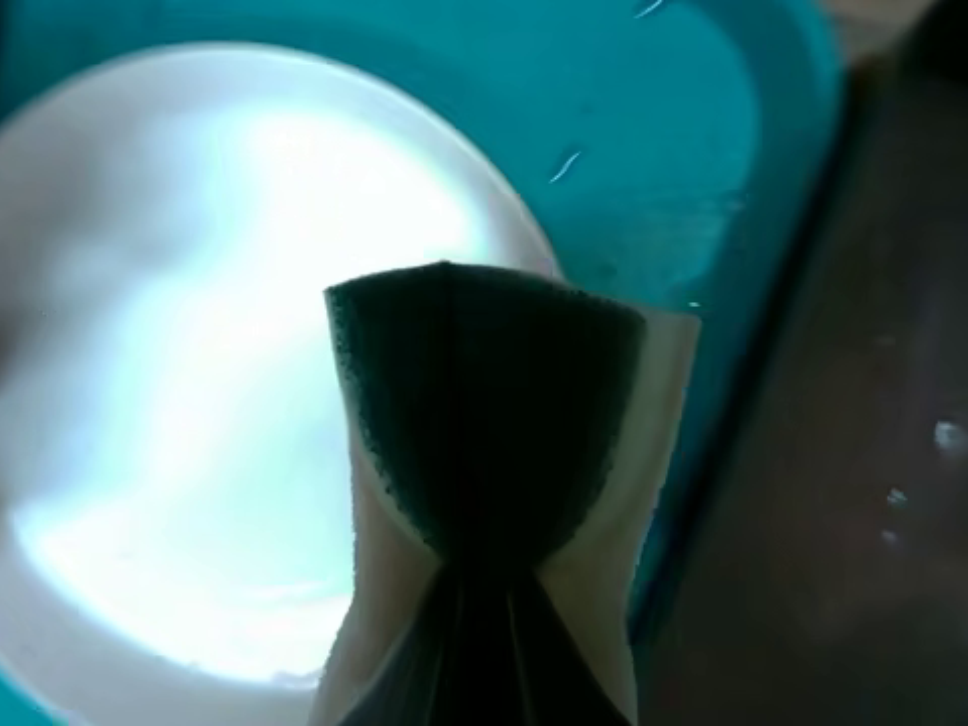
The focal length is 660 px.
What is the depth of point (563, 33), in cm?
17.1
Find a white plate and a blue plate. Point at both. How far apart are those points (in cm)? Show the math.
White plate: at (226, 174), depth ~ 17.9 cm
Blue plate: at (646, 109), depth ~ 17.0 cm
Difference across the image ~ 11.4 cm
Depth difference = 17.9 - 17.0 = 0.9 cm
Total distance = sqrt(difference across the image**2 + depth difference**2) = sqrt(11.4**2 + 0.9**2) = 11.4 cm
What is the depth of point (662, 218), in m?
0.171
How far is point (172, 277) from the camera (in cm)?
18.3
